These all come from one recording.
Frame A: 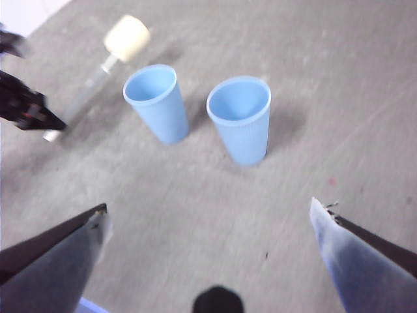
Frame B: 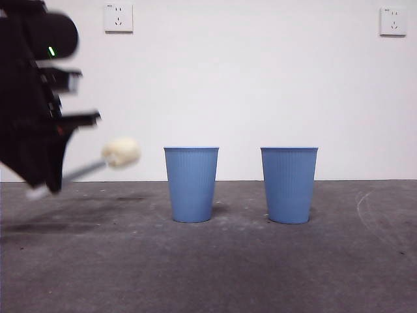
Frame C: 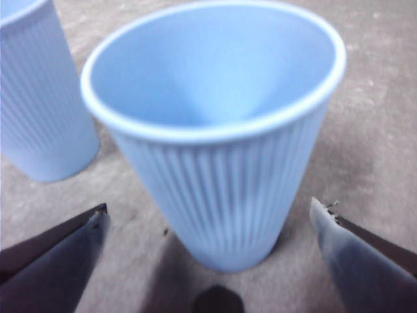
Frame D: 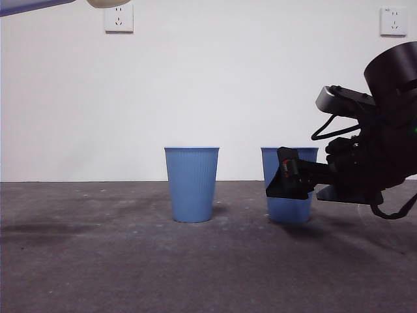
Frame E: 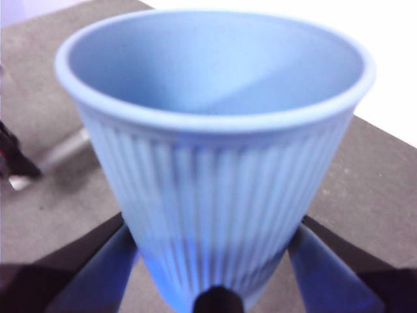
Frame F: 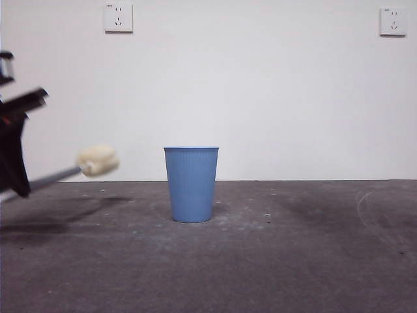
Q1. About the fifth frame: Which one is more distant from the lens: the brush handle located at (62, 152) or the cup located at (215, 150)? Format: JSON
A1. {"value": "brush handle"}

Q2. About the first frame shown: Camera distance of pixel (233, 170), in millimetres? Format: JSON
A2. {"value_mm": 436}

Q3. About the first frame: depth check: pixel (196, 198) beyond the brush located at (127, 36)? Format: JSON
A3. {"value": false}

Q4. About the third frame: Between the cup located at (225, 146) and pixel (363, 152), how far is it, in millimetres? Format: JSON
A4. {"value_mm": 157}

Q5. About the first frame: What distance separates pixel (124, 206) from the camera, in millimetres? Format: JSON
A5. {"value_mm": 442}

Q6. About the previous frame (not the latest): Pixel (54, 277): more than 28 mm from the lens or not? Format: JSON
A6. {"value": true}

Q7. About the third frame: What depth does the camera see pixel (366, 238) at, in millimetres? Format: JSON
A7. {"value_mm": 100}

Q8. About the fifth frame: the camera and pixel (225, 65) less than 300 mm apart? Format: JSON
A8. {"value": true}

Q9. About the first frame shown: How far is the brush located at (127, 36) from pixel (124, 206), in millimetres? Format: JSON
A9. {"value_mm": 303}

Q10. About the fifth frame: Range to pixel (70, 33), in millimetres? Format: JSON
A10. {"value_mm": 752}

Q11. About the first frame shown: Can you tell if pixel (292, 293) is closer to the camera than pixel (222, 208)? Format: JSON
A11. {"value": true}

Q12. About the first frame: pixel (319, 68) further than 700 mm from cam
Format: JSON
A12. {"value": false}

